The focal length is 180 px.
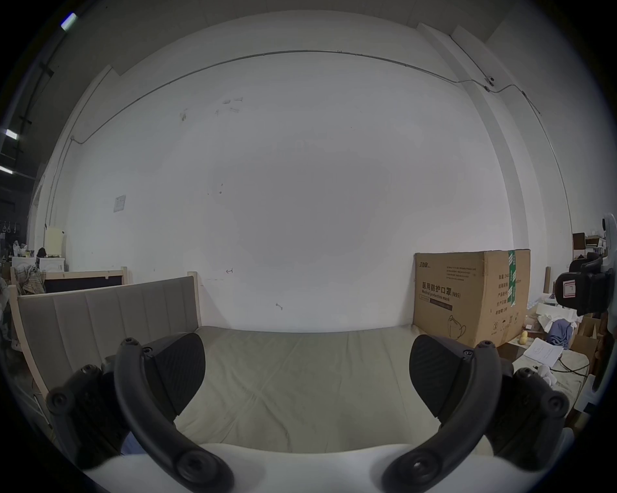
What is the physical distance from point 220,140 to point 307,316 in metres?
1.459

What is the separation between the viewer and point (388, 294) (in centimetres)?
112.9

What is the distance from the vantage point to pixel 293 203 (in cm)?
116.2

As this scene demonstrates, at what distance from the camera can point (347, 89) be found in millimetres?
1207

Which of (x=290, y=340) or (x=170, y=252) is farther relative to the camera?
(x=170, y=252)

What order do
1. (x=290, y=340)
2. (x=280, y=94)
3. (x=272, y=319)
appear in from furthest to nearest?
(x=280, y=94), (x=272, y=319), (x=290, y=340)

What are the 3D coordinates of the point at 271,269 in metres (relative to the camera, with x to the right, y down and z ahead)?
(-0.231, 0.144, 1.141)

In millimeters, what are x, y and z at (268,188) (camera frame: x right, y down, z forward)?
(-267, -384, 1168)

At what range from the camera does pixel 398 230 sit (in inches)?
45.21

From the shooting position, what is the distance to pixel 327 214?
1.157 meters

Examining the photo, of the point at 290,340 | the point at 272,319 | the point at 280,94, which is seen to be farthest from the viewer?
the point at 280,94

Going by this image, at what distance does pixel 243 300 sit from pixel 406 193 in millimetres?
1340

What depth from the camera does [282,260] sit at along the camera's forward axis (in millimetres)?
1144

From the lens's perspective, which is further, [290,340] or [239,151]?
[239,151]

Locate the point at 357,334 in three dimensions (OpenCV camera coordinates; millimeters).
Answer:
(298, 538, 1026)

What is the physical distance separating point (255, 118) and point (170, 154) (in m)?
0.822

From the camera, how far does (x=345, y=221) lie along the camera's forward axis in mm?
1154

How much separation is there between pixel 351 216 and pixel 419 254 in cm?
52.5

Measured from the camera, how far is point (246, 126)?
47.05 inches

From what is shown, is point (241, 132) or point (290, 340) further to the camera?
point (241, 132)

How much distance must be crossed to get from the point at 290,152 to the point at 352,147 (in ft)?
1.456

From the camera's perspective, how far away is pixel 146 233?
115.0cm

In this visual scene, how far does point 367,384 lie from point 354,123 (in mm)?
1601
